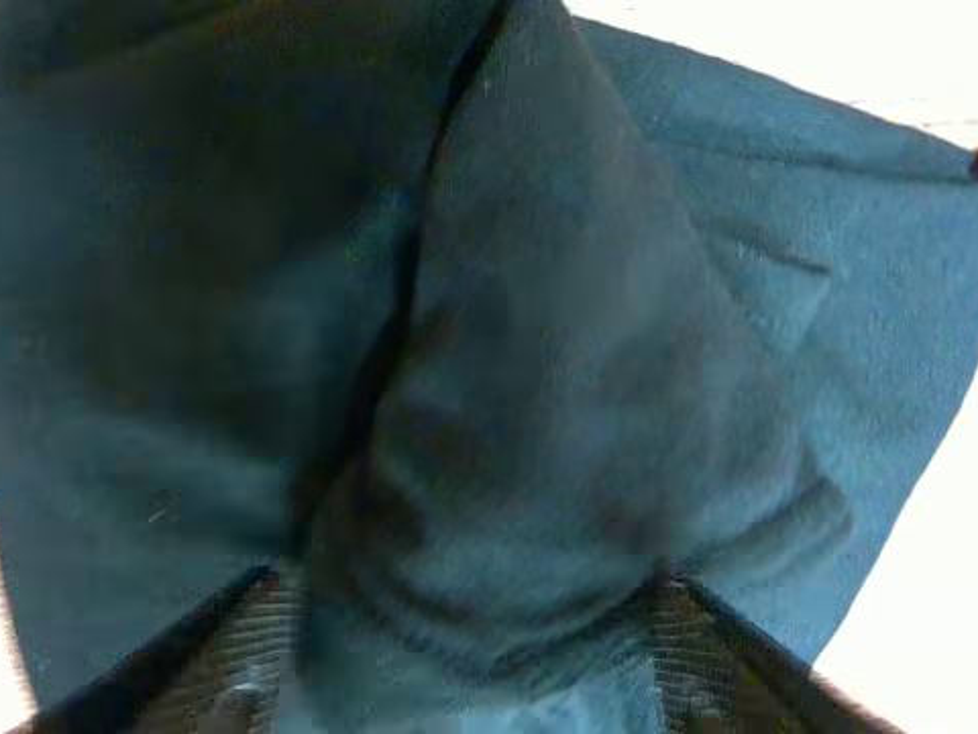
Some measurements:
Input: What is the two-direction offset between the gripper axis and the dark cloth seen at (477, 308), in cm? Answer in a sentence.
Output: Aligning the claw with the dark cloth seen at (477, 308) in the gripper frame takes 0.1 centimeters right and 3.0 centimeters up.
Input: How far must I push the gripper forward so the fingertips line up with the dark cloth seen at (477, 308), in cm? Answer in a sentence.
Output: Moving straight along its axis, the tool tip reaches the level of the dark cloth seen at (477, 308) after 3.9 centimeters.
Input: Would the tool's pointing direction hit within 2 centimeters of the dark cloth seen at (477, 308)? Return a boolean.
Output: False
